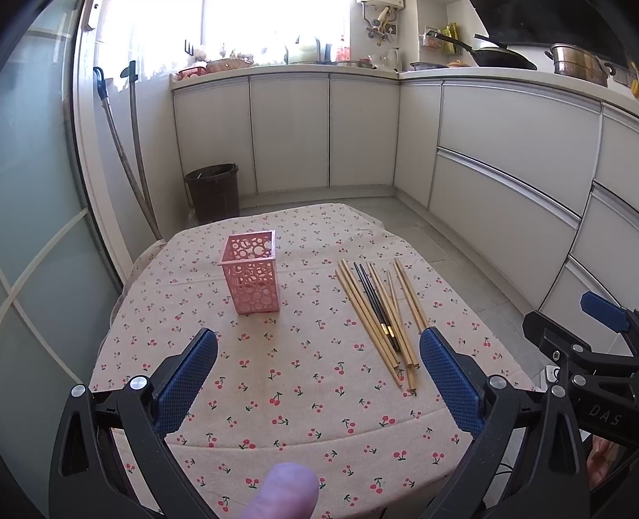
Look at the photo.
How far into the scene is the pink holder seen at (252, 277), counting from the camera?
32.9 cm
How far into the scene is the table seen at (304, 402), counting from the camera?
25.0 cm
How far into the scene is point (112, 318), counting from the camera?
34.0 cm
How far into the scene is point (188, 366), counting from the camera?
7.7 cm
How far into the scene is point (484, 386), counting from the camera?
6.0 cm
